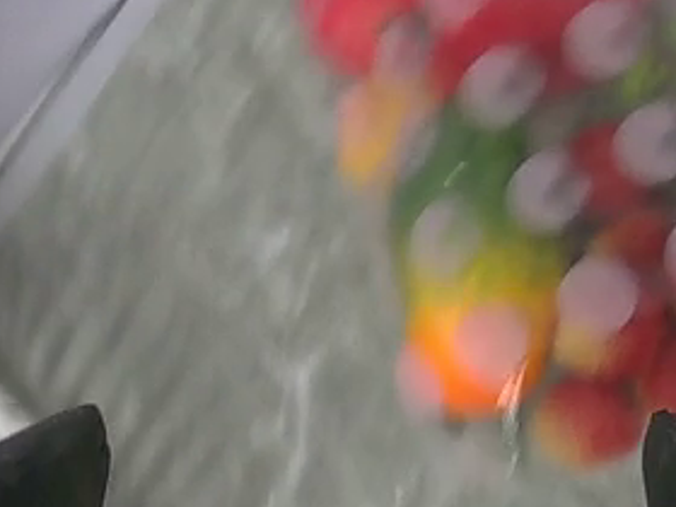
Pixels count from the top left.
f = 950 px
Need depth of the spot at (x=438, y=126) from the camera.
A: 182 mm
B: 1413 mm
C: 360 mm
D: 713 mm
C
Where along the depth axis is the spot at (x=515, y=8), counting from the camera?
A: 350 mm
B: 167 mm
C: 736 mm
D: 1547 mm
A
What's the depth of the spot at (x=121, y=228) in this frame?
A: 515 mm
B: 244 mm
A
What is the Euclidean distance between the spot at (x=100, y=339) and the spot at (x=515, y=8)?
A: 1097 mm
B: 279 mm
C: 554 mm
B
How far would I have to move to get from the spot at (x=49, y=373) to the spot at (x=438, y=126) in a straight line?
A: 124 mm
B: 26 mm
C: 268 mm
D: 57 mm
C
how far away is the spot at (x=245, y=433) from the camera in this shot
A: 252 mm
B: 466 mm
B
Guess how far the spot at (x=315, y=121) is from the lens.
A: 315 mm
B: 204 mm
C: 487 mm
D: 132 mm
C
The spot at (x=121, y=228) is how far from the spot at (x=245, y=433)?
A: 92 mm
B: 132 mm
B
